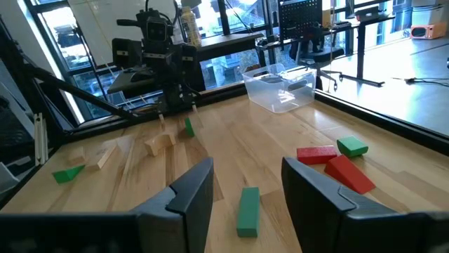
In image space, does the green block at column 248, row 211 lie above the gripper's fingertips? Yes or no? No.
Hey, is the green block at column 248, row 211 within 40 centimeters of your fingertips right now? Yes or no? Yes.
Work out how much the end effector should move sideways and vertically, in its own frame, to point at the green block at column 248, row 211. 1.5 centimeters to the right, 15.0 centimeters down.
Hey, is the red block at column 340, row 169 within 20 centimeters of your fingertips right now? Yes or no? No.
